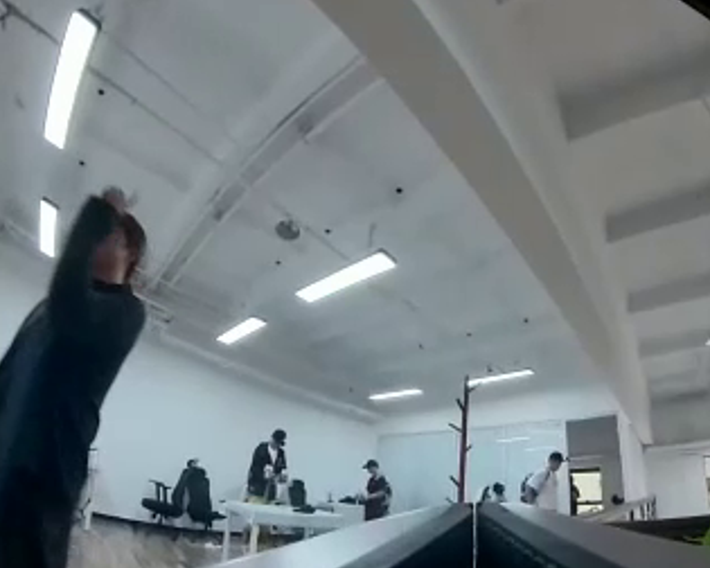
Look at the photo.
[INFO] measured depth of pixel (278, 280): 5.1 m.
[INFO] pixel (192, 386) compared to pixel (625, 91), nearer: Pixel (625, 91).
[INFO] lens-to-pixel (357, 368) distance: 7.1 m.
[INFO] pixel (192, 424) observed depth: 5.4 m.
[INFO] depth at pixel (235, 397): 6.1 m.
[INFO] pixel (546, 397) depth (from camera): 5.0 m.
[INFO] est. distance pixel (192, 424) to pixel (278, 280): 2.8 m.
